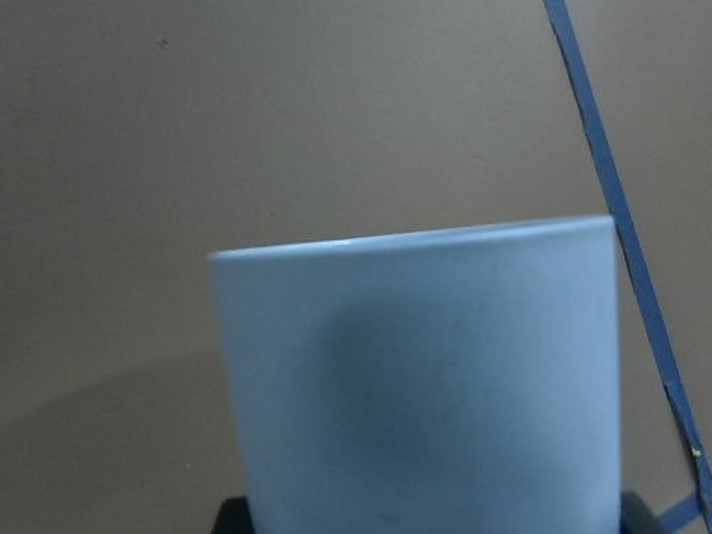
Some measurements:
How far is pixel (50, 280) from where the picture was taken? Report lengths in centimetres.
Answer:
19.2
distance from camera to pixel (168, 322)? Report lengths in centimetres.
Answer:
20.2
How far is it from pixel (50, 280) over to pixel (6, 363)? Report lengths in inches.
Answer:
0.9
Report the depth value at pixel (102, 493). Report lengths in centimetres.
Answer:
19.3
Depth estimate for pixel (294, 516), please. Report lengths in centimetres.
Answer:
12.6
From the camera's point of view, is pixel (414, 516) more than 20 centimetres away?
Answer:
no
